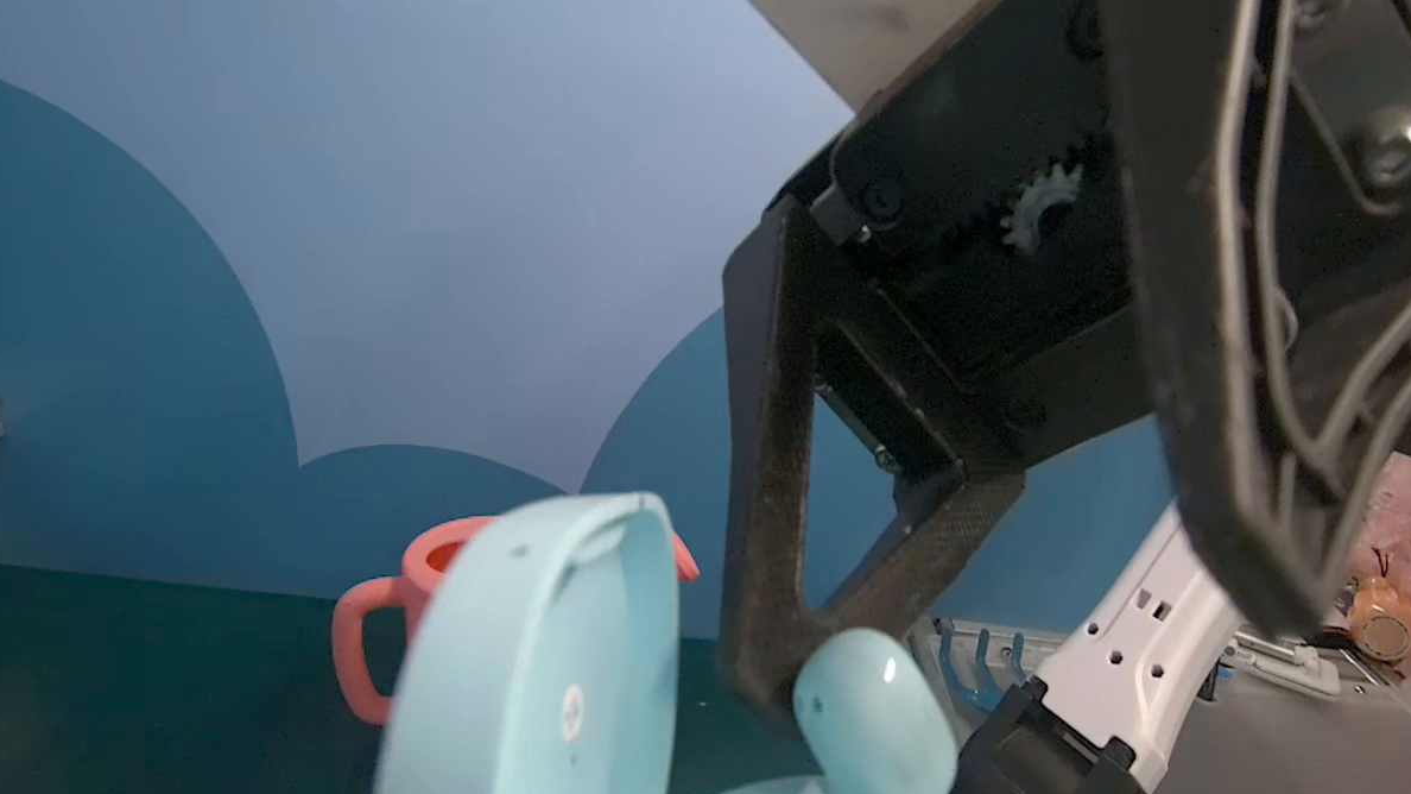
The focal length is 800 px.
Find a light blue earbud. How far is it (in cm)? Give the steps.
Pixel: (881, 736)
Endpoints: (816, 760), (936, 700)
Apparent span = sqrt((936 - 816)^2 + (760 - 700)^2) = 134 px
Physical span ≈ 1.5 cm
Depth = focal length * physical span / apparent span = 800 * 1.5 / 134 = 9.0 cm
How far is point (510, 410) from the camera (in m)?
0.574
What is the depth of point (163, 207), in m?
0.505
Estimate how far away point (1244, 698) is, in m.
0.694
